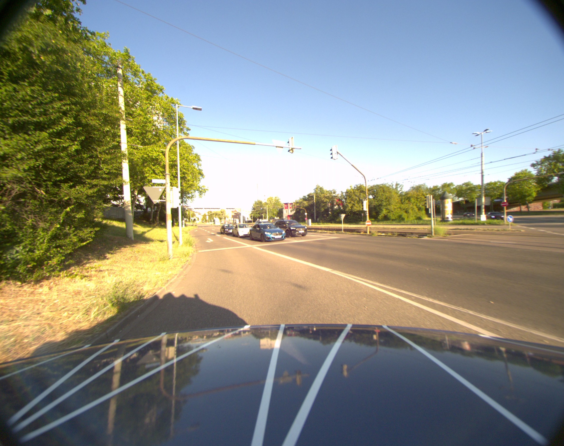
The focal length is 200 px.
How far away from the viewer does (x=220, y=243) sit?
53.9 ft

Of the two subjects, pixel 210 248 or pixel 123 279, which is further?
pixel 210 248

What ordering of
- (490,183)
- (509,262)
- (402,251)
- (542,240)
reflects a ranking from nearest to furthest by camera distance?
(509,262), (402,251), (542,240), (490,183)

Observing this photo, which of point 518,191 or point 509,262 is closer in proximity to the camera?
point 509,262

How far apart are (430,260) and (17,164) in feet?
35.8

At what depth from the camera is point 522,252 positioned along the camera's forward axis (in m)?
8.13

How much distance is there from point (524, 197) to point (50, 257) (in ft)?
320

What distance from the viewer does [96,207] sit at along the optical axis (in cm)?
550

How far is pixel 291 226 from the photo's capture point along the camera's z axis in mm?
18398

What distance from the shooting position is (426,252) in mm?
9007

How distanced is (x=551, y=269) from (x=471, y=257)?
1899 millimetres

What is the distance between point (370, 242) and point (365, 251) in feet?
11.9

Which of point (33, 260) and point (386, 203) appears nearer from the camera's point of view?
point (33, 260)

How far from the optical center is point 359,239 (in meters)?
15.0

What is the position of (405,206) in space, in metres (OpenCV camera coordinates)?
(35.04, -5.40, 56.94)

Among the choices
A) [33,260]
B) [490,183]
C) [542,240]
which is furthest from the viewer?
[490,183]

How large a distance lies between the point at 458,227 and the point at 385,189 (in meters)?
30.8

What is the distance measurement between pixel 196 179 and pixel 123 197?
119ft

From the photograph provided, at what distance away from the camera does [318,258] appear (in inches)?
336

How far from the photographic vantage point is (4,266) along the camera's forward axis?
3502 mm

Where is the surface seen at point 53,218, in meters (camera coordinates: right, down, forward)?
(-5.10, -0.16, 4.40)

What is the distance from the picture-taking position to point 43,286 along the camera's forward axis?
4244 mm

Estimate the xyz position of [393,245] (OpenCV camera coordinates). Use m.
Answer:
(6.29, 1.18, 11.25)
